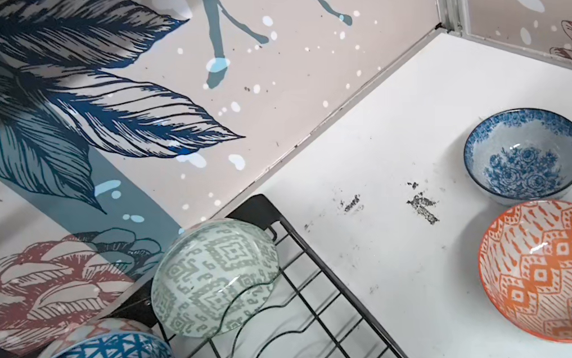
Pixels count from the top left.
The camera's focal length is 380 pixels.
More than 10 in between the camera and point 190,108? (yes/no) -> Yes
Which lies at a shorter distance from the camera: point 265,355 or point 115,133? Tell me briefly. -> Point 265,355, I think.
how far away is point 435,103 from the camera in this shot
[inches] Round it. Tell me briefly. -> About 20 in.
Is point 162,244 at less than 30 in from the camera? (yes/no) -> Yes
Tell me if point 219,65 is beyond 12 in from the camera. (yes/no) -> Yes
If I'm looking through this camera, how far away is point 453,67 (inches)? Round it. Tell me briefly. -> Roughly 22 in from the viewpoint.
